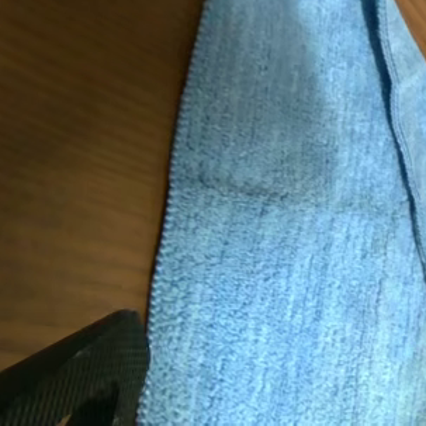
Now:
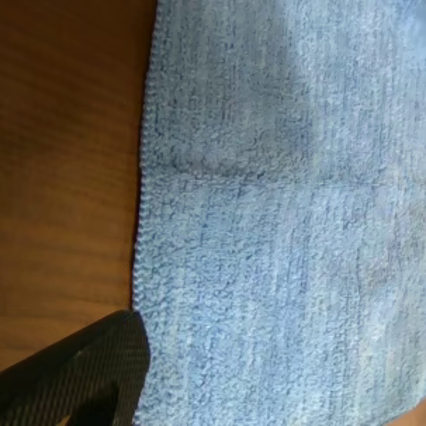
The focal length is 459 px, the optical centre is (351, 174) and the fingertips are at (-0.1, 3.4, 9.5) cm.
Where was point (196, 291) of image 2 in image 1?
[211, 309]
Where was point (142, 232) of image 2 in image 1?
[165, 244]
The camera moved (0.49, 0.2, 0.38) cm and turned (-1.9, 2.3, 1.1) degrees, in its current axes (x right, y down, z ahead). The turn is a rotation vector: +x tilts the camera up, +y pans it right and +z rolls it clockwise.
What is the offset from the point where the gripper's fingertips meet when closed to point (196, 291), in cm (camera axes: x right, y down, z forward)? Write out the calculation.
In image 1: (211, 309)
Lens distortion: small
Without the rotation = (211, 309) rotated by (1.9, -2.3, -1.1) degrees = (195, 297)
Disparity in y = 297 - 291 = 6 px, too small to triangulate
Estimated depth ≈ 18.7 cm
Right of the camera = (x - centre x) · depth / focal length = (196 - 351) · 18.7 / 459 = -6.3 cm
Down from the camera = (y - centre y) · depth / focal length = (291 - 174) · 18.7 / 459 = 4.8 cm
Offset = (right, down, depth) - fingertips = (-6.3, 4.8, 18.7) - (-0.1, 3.4, 9.5) = (-6.2, 1.4, 9.2) cm
Between the fingers? no
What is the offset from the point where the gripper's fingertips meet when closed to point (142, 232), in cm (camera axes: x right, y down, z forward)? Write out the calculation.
In image 1: (165, 244)
Lens distortion: small
Without the rotation = (165, 244) rotated by (1.9, -2.3, -1.1) degrees = (145, 233)
Disparity in x = 145 - 142 = 3 px, too small to triangulate
Estimated depth ≈ 16.8 cm
Right of the camera = (x - centre x) · depth / focal length = (142 - 351) · 16.8 / 459 = -7.6 cm
Down from the camera = (y - centre y) · depth / focal length = (232 - 174) · 16.8 / 459 = 2.1 cm
Offset = (right, down, depth) - fingertips = (-7.6, 2.1, 16.8) - (-0.1, 3.4, 9.5) = (-7.5, -1.3, 7.3) cm
Between the fingers? no
